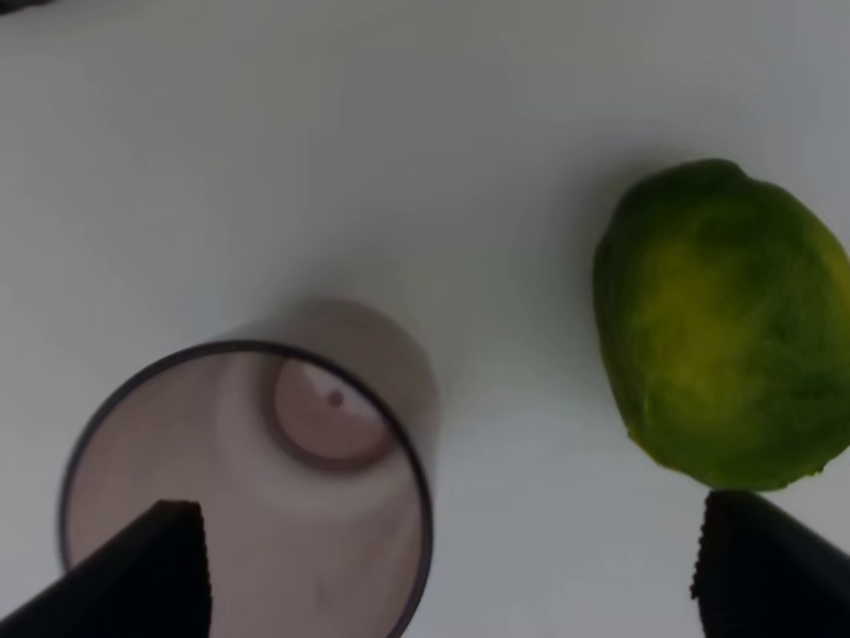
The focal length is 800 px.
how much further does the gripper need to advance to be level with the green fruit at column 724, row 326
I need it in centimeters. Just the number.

5.4

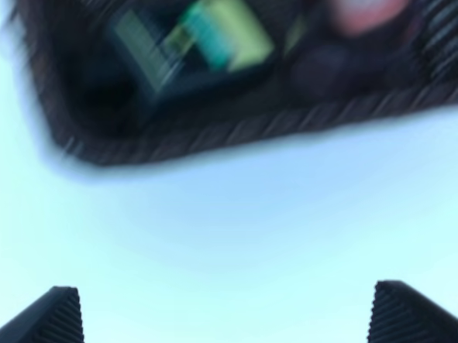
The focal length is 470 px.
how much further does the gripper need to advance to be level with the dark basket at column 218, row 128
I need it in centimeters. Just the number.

21.2

